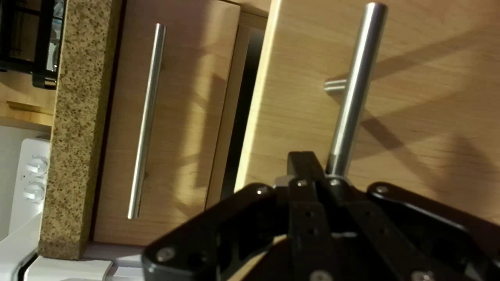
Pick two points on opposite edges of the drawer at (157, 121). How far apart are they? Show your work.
True size ≈ 12.4 cm
Edge pixels: (108, 113), (218, 131)
Size in pixels = √((218 - 108)² + (131 - 113)²) = 111 px
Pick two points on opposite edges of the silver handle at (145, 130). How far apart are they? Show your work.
True size ≈ 20.6 cm
Edge pixels: (132, 218), (161, 24)
Size in pixels = √((161 - 132)² + (218 - 24)²) = 196 px
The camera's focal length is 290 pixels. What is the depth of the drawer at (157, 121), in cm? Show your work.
Distance from the camera = focal length · true size / size in pixels = 290 · 12.4 / 111 = 32.4 cm
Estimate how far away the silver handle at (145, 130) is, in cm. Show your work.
Distance from the camera = focal length · true size / size in pixels = 290 · 20.6 / 196 = 30.5 cm
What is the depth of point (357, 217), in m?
0.10
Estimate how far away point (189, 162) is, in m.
0.35
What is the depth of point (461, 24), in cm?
18.9
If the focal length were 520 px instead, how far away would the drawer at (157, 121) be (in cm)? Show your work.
Distance from the camera = focal length · true size / size in pixels = 520 · 12.4 / 111 = 58.1 cm
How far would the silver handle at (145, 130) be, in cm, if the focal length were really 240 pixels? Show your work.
Distance from the camera = focal length · true size / size in pixels = 240 · 20.6 / 196 = 25.2 cm
